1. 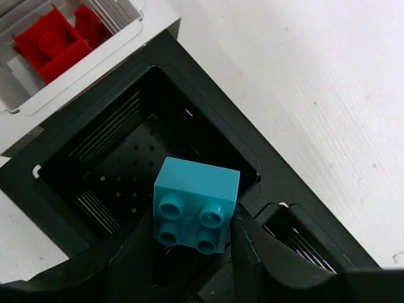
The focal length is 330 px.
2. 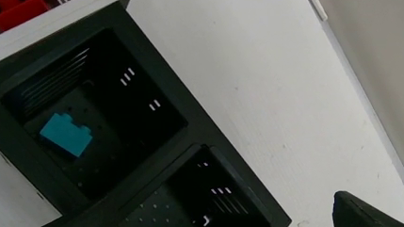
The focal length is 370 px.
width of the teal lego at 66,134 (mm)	20
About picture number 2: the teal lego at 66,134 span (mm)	32
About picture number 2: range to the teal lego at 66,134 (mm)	270
